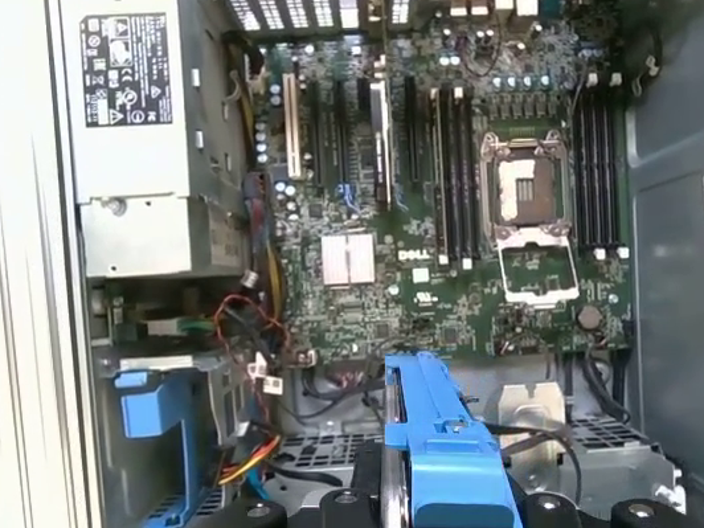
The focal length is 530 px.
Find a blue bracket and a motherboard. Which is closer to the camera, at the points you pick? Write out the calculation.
Blue bracket: at (459, 495), depth: about 9.1 cm
Motherboard: at (442, 162), depth: about 45.2 cm
Comparison: 9.1 < 45.2
Answer: blue bracket
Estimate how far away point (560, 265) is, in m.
0.462
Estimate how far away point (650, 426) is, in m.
0.455
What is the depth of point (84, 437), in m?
0.310
